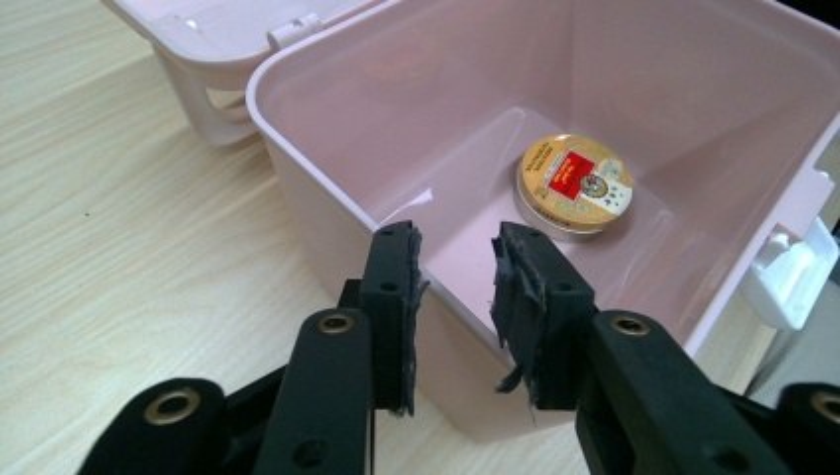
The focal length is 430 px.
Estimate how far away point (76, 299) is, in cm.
23.0
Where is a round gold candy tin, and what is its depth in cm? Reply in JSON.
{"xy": [573, 175], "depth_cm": 26.7}
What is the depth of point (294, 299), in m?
0.24
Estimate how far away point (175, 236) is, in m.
0.25
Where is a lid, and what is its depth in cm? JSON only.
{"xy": [187, 32], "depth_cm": 18.6}
